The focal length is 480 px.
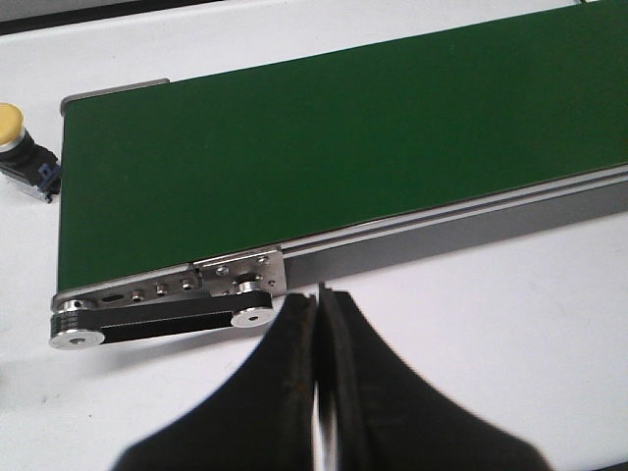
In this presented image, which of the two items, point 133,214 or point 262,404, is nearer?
point 262,404

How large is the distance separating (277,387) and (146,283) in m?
0.222

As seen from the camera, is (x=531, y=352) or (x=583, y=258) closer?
(x=531, y=352)

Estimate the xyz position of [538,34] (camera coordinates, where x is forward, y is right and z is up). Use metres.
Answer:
(0.372, 0.171, 0.137)

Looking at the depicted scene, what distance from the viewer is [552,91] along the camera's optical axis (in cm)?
34.1

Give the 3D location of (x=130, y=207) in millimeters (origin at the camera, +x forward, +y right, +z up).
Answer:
(304, -116, 4)

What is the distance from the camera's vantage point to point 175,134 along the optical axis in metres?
0.333

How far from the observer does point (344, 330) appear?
0.319 ft

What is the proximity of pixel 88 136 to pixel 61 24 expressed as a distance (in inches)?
9.75

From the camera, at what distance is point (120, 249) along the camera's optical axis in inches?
11.33

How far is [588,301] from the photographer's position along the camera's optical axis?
13.12 inches

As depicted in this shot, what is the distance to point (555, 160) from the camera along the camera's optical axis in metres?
0.311

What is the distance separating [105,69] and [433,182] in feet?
1.127

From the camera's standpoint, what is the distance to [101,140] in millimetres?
333

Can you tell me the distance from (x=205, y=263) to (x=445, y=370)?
0.551ft

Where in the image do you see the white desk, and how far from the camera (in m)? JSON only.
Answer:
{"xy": [491, 325], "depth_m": 0.327}

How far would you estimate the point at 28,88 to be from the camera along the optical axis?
1.507 ft

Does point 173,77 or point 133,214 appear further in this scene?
point 173,77
